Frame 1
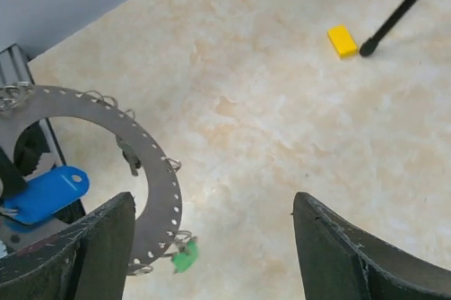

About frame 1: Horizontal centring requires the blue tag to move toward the right.
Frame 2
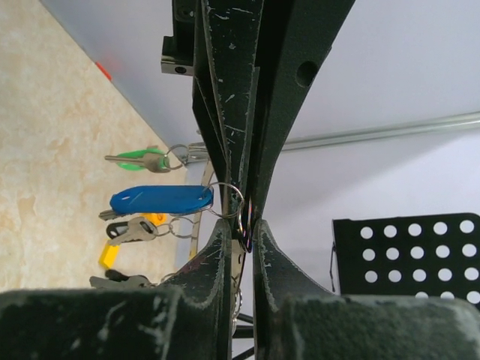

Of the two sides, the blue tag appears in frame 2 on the left.
